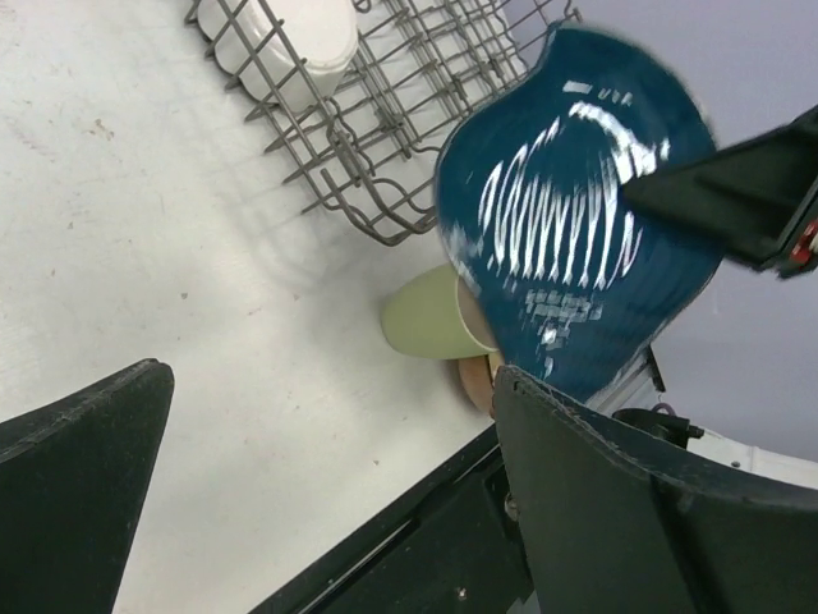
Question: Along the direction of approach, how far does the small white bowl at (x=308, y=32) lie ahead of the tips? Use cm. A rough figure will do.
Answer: 37

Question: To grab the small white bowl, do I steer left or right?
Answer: left

